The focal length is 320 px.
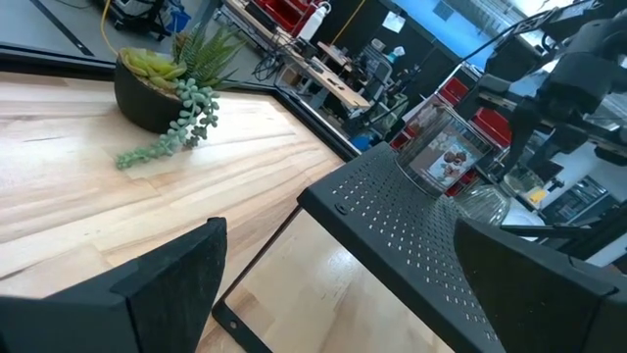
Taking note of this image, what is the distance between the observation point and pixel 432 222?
294 mm

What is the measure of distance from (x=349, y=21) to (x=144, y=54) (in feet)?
13.62

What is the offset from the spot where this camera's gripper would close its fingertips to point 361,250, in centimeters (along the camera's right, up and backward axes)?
(1.7, -2.2, -7.5)

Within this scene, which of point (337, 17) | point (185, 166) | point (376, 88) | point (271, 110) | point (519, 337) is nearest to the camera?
point (519, 337)

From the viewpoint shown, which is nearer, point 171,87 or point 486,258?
point 486,258

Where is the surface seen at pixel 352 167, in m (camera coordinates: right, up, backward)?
(0.030, 0.011, -0.268)

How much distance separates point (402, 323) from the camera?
1.333ft

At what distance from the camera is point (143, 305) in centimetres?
6.2

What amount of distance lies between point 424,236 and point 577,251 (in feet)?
1.97

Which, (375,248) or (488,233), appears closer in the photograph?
(488,233)

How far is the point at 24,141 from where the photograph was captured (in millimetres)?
250

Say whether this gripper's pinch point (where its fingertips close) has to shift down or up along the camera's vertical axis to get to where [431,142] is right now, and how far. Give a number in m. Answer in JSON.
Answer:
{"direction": "up", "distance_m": 0.063}

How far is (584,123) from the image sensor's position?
0.35 meters

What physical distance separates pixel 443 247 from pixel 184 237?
0.23 metres

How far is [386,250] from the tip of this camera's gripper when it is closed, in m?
0.09

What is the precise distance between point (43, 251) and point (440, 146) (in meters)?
0.37

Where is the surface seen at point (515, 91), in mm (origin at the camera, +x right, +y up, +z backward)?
(245, 108, -386)

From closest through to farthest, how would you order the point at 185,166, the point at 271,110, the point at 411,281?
the point at 411,281
the point at 185,166
the point at 271,110

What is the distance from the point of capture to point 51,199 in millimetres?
230

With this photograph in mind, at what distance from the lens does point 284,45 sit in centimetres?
226.8

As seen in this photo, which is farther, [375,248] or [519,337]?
[375,248]

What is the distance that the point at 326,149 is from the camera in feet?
2.47

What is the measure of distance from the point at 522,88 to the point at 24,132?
513mm

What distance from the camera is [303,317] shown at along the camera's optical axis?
30.6cm

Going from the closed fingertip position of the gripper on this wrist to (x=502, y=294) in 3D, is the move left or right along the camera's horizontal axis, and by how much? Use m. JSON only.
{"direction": "right", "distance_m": 0.040}

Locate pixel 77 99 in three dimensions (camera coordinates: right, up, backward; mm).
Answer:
(-248, 84, -327)

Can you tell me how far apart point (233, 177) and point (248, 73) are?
2661 millimetres
